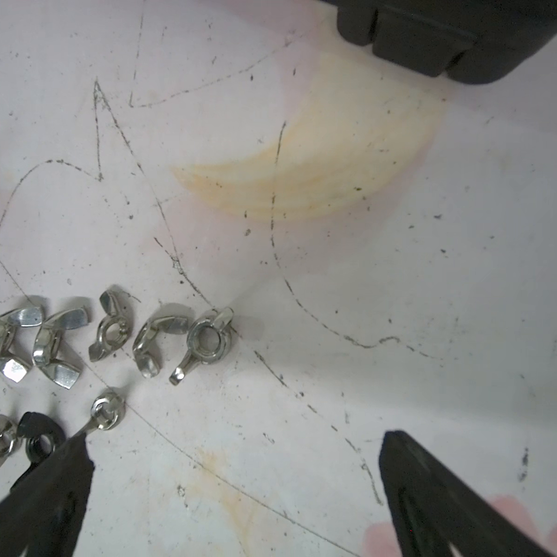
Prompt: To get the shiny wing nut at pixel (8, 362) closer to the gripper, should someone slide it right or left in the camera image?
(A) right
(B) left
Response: (A) right

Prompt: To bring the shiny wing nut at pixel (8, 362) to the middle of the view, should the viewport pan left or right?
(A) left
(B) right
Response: (A) left

